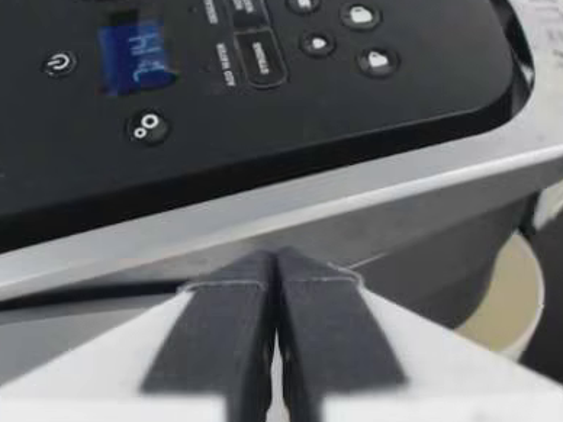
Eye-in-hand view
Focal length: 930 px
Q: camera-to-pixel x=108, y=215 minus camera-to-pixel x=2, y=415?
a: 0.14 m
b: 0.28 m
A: a
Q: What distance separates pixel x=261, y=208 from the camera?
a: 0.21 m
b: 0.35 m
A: a
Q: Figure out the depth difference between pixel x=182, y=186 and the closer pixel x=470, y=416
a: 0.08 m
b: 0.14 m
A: b
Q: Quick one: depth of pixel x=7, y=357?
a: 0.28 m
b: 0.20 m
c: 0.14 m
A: b
